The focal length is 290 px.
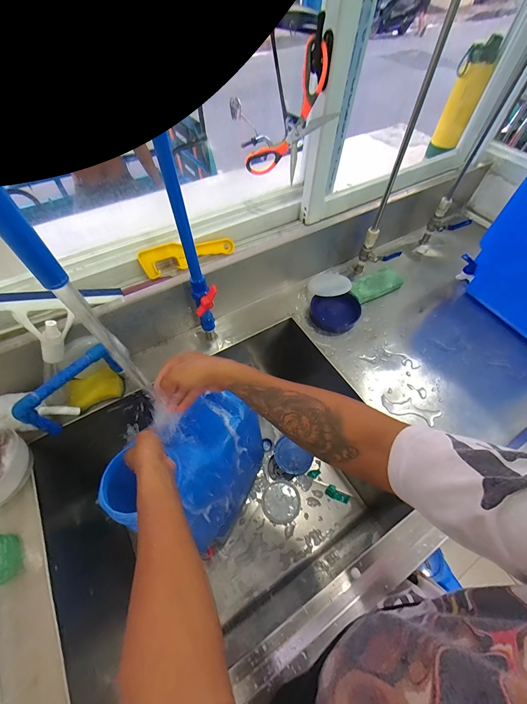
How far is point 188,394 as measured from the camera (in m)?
0.48

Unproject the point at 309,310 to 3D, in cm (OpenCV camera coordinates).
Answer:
(11.5, -10.3, 72.9)

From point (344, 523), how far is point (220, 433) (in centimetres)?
51.2

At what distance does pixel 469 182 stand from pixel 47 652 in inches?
56.45

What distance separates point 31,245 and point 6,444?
1.585 ft

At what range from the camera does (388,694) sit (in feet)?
0.76

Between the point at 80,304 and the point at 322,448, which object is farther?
the point at 322,448

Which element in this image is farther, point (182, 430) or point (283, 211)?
point (283, 211)

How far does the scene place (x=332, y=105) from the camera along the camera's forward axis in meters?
0.53

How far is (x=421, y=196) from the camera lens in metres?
0.87

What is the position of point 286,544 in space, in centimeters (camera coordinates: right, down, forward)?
(6.2, 51.7, 77.7)

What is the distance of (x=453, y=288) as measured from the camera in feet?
2.57

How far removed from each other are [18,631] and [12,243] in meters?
0.52

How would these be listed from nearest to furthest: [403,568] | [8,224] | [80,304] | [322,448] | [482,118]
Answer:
[8,224]
[80,304]
[322,448]
[403,568]
[482,118]

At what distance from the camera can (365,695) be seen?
0.23 m

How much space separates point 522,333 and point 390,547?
1.947 ft

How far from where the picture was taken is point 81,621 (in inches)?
17.77

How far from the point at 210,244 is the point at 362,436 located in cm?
51.7

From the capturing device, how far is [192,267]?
0.51 m

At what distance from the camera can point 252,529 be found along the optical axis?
79.5 centimetres

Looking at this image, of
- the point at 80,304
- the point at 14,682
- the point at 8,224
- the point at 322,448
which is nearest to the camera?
the point at 8,224

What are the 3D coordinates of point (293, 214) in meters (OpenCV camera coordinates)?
(0.075, -0.344, 0.728)
